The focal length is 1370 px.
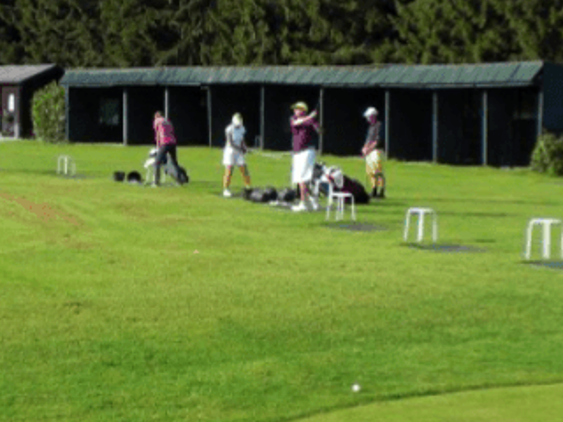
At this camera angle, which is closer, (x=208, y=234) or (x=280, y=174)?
(x=208, y=234)

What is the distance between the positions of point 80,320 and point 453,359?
407cm

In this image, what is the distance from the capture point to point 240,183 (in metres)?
36.5

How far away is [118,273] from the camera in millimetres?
18684

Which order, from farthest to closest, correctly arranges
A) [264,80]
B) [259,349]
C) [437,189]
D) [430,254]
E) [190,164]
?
[264,80], [190,164], [437,189], [430,254], [259,349]

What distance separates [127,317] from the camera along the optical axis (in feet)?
49.2

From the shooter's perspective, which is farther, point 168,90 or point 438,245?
point 168,90

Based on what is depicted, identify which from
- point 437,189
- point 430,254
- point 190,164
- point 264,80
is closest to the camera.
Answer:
point 430,254

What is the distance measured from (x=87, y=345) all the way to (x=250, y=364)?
173 centimetres

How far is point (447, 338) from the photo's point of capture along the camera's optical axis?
1443 cm

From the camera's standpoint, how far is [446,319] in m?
15.4

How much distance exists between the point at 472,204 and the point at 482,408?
20.3m

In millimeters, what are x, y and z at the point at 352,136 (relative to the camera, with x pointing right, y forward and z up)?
(2872, 55868, 3035)

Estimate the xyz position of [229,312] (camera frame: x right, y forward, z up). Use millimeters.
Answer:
(-586, 15445, -1139)

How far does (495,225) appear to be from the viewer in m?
26.0

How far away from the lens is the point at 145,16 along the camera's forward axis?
75959 mm

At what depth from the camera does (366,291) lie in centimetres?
1720

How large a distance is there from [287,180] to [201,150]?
20.2 m

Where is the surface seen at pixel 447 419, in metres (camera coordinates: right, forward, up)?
(1.29, 10.82, -1.62)

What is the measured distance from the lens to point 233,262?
65.1 feet

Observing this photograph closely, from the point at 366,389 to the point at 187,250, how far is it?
9.73m

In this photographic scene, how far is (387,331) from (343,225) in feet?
35.6

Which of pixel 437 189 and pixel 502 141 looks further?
pixel 502 141
